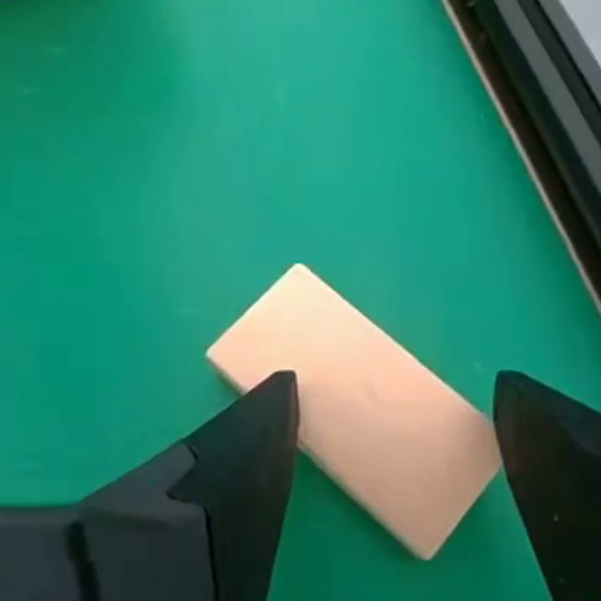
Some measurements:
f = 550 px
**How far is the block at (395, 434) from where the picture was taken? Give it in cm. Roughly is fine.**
11 cm.

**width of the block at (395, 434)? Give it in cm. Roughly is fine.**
3 cm.

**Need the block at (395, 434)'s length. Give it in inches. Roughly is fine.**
2 in.

